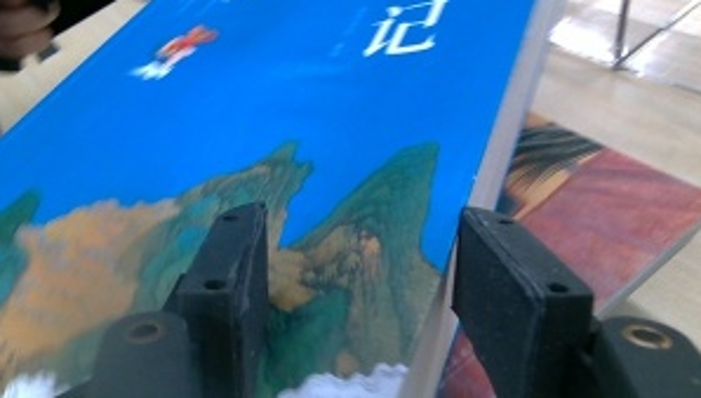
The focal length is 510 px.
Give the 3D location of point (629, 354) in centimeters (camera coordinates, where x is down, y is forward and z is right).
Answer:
(1.9, 6.4, 3.4)

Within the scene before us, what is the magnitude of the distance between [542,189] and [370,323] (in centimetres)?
9.7

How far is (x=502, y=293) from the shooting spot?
0.079m

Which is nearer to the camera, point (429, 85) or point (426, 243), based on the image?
point (426, 243)

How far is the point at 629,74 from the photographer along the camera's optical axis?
27.4cm

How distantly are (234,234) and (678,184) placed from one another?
13.6cm

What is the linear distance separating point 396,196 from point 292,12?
116mm

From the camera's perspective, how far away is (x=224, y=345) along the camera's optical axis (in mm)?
68

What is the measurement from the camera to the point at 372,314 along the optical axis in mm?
95

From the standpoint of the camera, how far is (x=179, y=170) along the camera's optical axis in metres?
0.153

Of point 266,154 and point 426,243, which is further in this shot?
point 266,154

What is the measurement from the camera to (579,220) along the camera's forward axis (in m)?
0.156

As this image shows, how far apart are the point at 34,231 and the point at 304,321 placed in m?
0.100

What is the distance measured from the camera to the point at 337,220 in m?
0.113

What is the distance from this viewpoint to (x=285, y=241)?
113 millimetres

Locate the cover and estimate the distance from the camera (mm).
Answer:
(266, 76), 174 mm

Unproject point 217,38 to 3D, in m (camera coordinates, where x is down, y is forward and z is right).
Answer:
(-0.063, 0.201, -0.053)

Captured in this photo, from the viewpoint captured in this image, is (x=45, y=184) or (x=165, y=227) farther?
(x=45, y=184)
